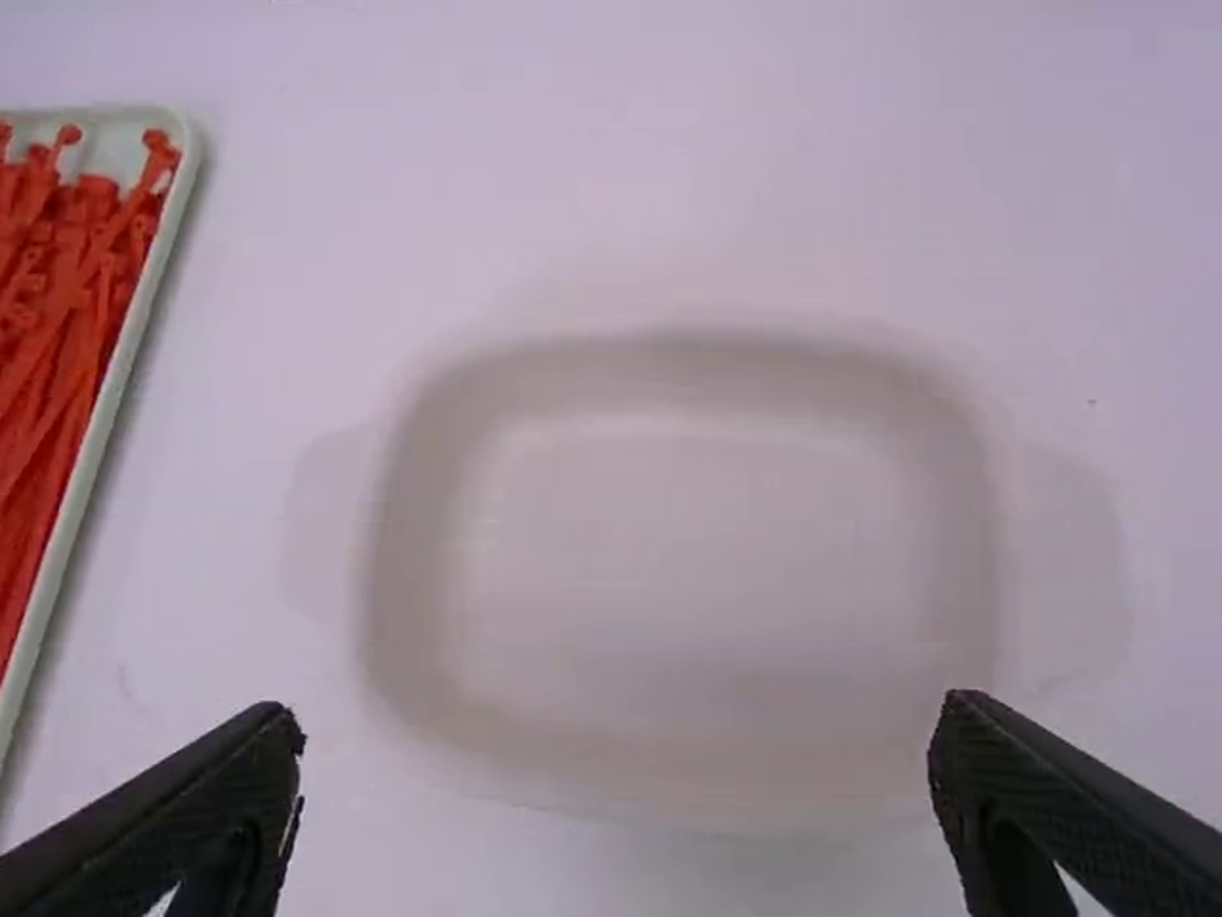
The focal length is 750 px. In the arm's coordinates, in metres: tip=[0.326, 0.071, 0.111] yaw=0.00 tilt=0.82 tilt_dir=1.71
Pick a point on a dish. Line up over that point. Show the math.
Dish: at (671, 554)
Where the gripper would land: (690, 742)
Offset right in the image ≈ -0.004 m
Offset up in the image ≈ 0.059 m
Image right, in the arm's axes = (cos(yaw), sin(yaw)) = (cos(0.00), sin(0.00)) = (1.000, 0.000)
Image up, in the arm's axes = (-sin(yaw), cos(yaw)) = (0.000, 1.000)
Move = offset right × image right + offset up × image up = -0.004 × (1.000, 0.000) + 0.059 × (0.000, 1.000) = (-0.004, 0.059) m
Goal = tip + move = (0.326, 0.071) + (-0.004, 0.059) = (0.322, 0.130) m
Length of the move = √((-0.004)² + 0.059²) = 0.059 m
Lined up before the move (within 0.02 m)? 0.059 ≥ 0.02, so no
